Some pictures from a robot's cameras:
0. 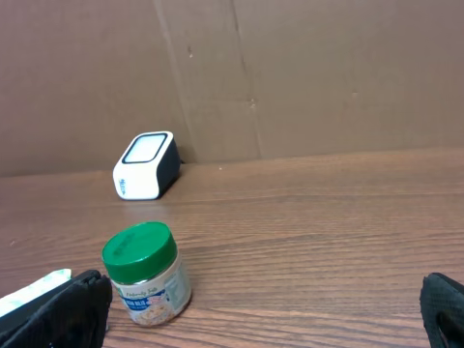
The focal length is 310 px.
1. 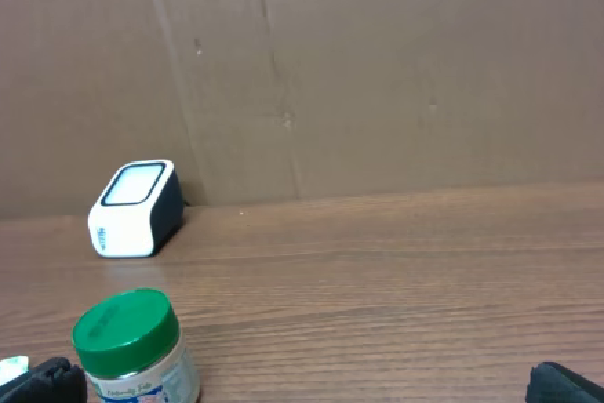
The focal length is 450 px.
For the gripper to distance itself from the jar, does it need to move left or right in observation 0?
Right

